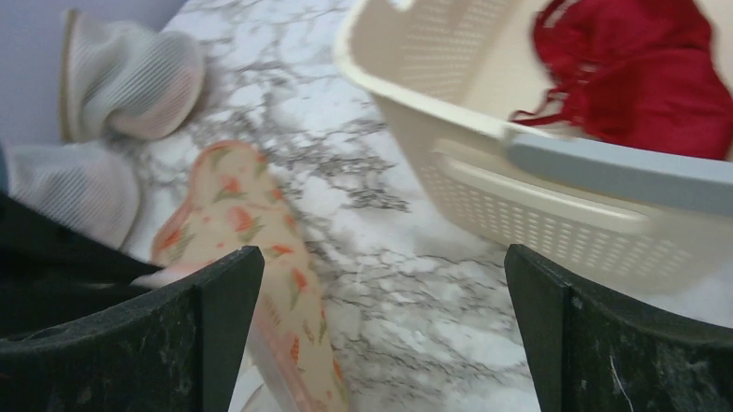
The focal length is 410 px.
Straight-line range from the fingertips to the bra located at (623,31): 36.3 centimetres.
